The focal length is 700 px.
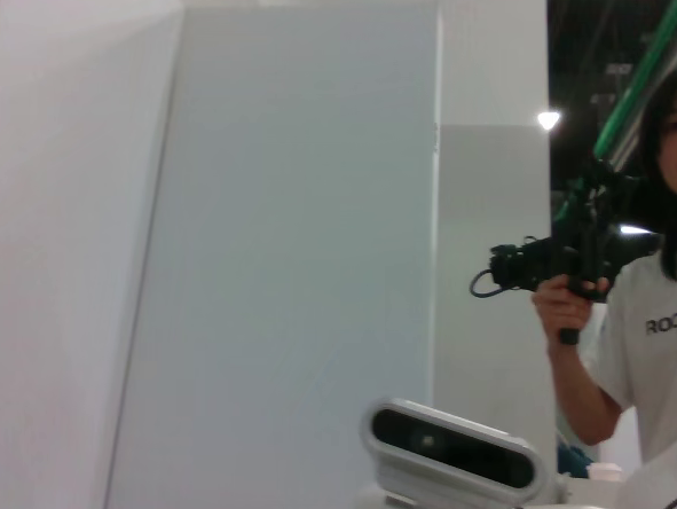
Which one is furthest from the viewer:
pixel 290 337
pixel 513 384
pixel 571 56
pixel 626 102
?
pixel 571 56

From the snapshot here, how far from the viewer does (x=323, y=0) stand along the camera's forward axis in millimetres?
2374

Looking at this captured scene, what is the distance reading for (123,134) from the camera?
2.898 ft

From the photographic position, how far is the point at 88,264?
80.8 centimetres

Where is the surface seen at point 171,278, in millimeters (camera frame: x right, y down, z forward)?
(-225, 32, 939)

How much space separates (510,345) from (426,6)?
120.4 centimetres

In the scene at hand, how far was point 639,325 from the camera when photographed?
110.0 cm

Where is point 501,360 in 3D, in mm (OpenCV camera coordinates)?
(458, 299, 1978)

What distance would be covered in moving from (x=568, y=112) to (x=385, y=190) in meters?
5.636

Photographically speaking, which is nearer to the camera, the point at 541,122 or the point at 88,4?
the point at 88,4

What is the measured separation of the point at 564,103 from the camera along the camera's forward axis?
606.7cm

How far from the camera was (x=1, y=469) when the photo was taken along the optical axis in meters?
0.653

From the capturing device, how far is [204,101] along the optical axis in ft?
3.294

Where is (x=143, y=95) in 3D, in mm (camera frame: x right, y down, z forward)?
(-260, -212, 934)

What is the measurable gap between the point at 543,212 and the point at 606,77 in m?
3.994

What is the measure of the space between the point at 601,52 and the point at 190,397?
5183mm

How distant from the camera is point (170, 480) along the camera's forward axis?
2.839 feet

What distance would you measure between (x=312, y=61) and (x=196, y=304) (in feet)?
1.258

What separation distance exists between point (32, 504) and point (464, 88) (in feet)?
6.063

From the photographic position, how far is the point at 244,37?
3.368 feet

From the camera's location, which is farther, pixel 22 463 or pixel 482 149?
pixel 482 149

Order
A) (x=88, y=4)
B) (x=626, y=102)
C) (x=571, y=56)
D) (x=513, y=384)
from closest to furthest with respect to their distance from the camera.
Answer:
1. (x=88, y=4)
2. (x=513, y=384)
3. (x=626, y=102)
4. (x=571, y=56)
